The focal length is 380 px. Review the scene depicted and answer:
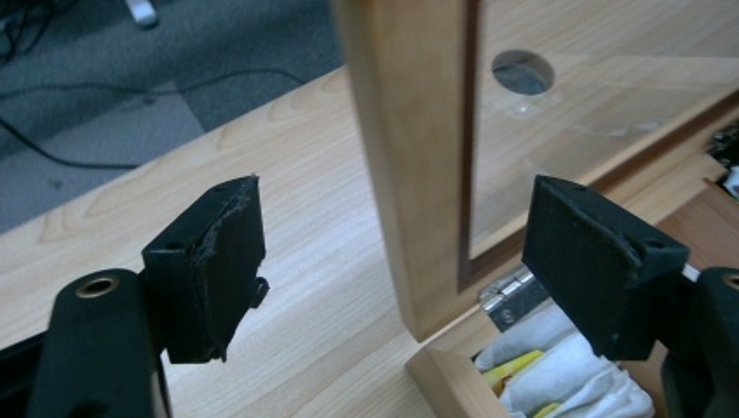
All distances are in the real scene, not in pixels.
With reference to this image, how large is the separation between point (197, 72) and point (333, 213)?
1.177 meters

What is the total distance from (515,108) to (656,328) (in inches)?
9.74

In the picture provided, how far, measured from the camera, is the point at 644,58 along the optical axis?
1.015 feet

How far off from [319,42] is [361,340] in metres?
1.247

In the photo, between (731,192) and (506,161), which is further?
(506,161)

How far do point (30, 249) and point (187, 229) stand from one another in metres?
0.235

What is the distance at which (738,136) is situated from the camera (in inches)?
7.15

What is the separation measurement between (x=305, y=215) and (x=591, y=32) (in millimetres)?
291

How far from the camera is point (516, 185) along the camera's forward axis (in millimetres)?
252

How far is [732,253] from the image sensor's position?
0.555 ft

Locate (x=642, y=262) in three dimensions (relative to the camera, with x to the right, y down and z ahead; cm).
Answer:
(4.3, 0.8, 5.9)

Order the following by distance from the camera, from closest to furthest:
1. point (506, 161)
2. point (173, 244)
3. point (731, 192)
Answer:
point (173, 244)
point (731, 192)
point (506, 161)

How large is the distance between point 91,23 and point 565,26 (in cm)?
156.4

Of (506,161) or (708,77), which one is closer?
(506,161)

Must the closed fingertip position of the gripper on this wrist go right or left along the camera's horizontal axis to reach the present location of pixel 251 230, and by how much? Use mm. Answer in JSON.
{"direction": "left", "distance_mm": 37}

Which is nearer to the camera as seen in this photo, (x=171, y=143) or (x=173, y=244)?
(x=173, y=244)

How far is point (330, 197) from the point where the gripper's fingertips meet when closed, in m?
0.140

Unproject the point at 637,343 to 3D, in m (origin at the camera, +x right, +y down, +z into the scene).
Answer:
(0.046, 0.023, 0.065)

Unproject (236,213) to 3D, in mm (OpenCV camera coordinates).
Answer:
(-28, 1, 80)

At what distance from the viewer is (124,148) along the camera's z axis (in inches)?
41.80

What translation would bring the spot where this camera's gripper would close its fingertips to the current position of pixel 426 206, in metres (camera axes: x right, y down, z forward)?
(0.004, -0.003, -0.019)

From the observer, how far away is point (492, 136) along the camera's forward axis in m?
0.271

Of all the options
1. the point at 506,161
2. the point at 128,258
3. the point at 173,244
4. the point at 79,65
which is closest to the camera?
the point at 173,244

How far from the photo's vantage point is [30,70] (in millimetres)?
1189

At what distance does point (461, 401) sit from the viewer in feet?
0.421

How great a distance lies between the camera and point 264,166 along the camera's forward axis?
0.258 m

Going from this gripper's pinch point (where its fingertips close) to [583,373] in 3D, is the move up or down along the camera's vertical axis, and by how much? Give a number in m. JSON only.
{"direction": "down", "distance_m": 0.067}
